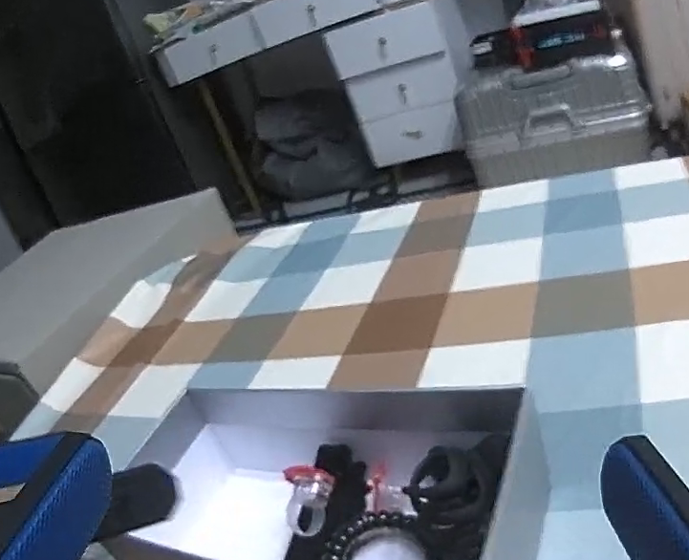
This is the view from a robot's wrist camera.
From where the picture was taken, the surface at (346, 119) is about 6.6 feet away.
Going straight from the surface at (13, 5) to the surface at (577, 37) covers 6.8 feet.
The camera is separated from the surface at (13, 5) by 6.2 feet.
From the look of it, the surface at (312, 12) is 5.3 feet from the camera.
The distance of the surface at (533, 443) from the surface at (207, 108) is about 6.9 feet.
The surface at (346, 119) and the surface at (483, 419) sit about 6.2 feet from each other.
